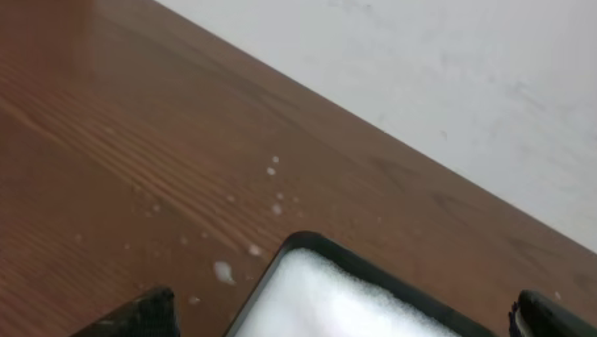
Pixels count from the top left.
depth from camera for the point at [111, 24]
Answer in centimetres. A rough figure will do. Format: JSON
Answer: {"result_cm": 56}
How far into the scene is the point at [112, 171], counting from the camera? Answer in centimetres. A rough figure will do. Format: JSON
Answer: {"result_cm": 36}
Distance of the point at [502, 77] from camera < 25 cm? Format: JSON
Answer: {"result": false}
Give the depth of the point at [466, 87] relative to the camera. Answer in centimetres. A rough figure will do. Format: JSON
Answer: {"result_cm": 53}
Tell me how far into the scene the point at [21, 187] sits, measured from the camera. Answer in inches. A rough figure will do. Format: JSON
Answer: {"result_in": 12}
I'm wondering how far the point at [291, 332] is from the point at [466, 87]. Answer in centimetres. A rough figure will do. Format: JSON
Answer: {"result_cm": 40}
